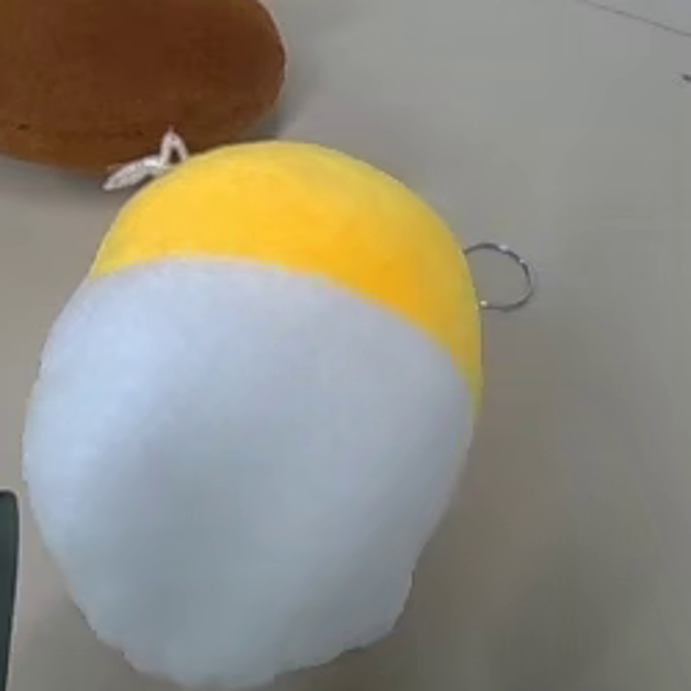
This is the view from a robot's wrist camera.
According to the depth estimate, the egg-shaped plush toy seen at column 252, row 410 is 5.2 in from the camera.
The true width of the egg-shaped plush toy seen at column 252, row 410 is 2.2 in.
